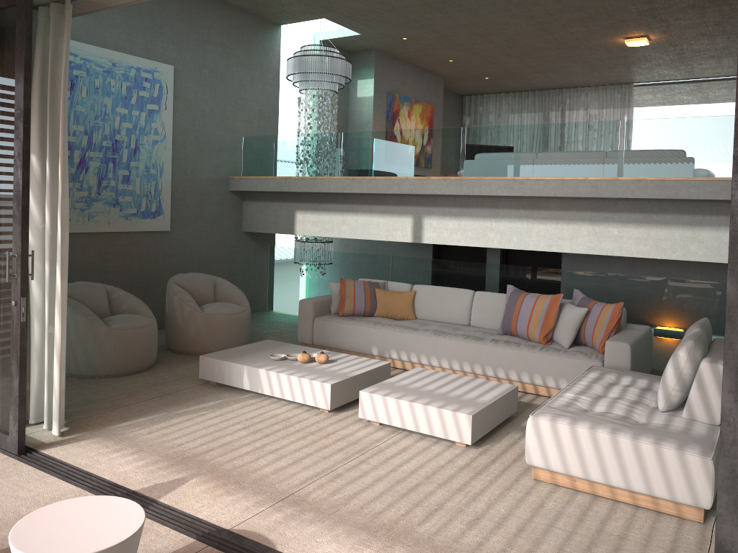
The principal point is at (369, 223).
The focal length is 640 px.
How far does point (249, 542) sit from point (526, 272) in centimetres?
503

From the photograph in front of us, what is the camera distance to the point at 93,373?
5683 millimetres

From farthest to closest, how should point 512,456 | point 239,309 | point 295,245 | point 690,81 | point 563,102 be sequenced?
point 563,102, point 690,81, point 295,245, point 239,309, point 512,456

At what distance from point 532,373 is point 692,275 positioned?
312 cm

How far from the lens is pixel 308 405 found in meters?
4.98

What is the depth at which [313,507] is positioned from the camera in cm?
340

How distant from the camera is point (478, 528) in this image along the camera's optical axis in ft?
10.6

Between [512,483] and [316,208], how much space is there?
5.14 metres

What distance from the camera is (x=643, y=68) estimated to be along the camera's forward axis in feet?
38.2

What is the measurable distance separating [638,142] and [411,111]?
20.4ft

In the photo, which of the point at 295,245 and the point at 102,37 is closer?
the point at 102,37

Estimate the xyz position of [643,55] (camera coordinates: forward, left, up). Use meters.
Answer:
(10.75, -4.63, 2.83)

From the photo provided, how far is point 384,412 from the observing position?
4.60 metres

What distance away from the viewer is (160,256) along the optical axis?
789 cm

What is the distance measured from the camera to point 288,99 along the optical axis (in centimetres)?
1001

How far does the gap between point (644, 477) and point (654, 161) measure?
3493mm

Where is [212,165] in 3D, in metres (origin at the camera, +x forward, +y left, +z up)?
(8.55, 2.10, 0.77)

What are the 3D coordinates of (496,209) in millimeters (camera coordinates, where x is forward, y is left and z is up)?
(7011, -1408, 145)

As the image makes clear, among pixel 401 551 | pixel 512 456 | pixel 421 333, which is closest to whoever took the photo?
pixel 401 551

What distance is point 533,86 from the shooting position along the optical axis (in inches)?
540

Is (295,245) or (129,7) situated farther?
(295,245)

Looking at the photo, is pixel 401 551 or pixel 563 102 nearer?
pixel 401 551

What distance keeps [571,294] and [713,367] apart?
10.8 feet
